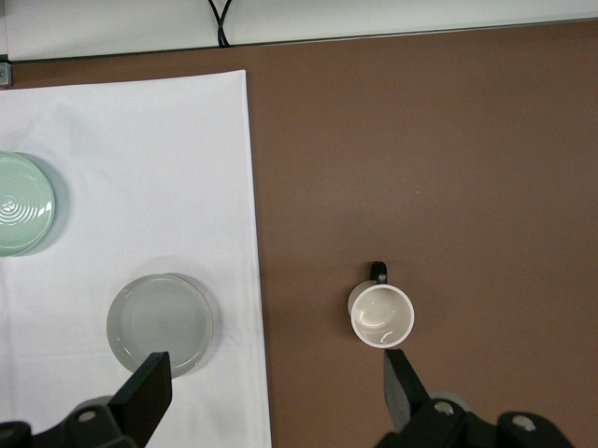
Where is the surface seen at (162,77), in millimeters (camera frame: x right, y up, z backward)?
(-249, 266, -642)

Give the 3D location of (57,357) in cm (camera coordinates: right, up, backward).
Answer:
(-44.2, -24.1, -64.9)

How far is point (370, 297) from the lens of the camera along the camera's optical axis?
62.3 centimetres

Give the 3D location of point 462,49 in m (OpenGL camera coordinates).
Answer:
(0.280, 0.306, -0.625)

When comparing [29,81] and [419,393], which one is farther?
[29,81]

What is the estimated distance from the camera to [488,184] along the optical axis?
0.623 metres

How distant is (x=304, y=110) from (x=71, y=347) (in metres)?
0.597

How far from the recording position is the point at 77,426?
9.9 cm

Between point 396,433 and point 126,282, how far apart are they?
2.143ft

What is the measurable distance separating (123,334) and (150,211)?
0.224m

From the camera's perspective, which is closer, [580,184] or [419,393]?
[419,393]

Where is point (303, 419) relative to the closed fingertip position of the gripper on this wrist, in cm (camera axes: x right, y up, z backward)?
(1.4, -28.3, -47.1)

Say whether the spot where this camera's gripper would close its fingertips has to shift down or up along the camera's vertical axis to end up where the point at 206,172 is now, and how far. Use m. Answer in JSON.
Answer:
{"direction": "up", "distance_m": 0.154}

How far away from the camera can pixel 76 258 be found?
2.124 ft

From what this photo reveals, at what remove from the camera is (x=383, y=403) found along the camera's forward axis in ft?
2.067

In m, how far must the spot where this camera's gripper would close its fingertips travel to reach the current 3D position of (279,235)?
0.474

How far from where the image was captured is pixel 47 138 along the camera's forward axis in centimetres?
64.9

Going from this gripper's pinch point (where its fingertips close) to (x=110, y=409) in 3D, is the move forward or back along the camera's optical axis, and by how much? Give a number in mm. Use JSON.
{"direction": "back", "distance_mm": 52}

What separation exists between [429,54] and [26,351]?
0.895m

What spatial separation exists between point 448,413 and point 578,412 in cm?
73.0

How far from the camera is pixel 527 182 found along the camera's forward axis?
0.621 meters

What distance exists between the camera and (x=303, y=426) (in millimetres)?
635

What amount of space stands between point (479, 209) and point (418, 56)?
288mm

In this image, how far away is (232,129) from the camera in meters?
0.638
